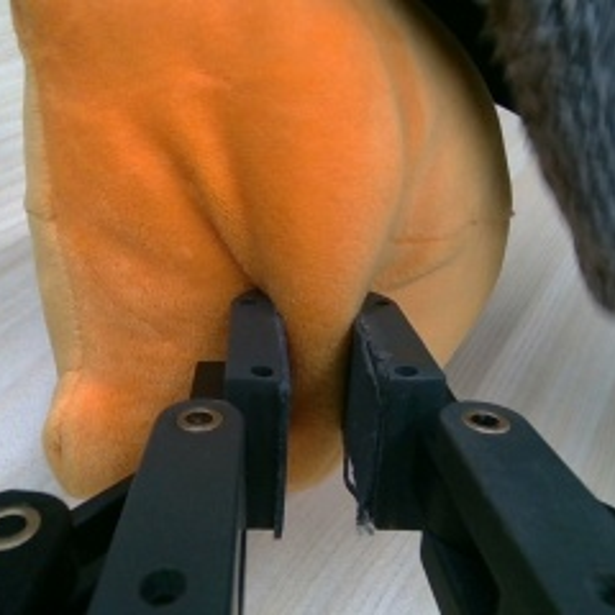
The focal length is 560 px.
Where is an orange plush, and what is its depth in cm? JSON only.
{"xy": [262, 137], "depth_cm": 8.6}
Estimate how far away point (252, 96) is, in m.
0.08
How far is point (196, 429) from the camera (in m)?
0.07
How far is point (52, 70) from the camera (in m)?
0.09
